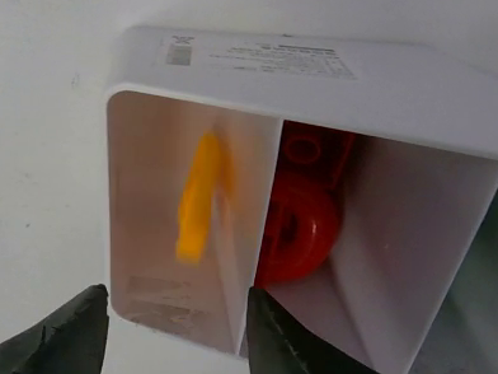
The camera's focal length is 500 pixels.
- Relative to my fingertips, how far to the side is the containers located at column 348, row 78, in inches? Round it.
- Close to 2 inches right.
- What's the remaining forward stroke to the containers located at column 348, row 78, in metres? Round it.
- Around 0.06 metres to go.
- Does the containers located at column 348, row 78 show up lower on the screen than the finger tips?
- No.
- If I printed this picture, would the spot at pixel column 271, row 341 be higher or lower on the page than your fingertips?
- The spot at pixel column 271, row 341 is lower in the picture.
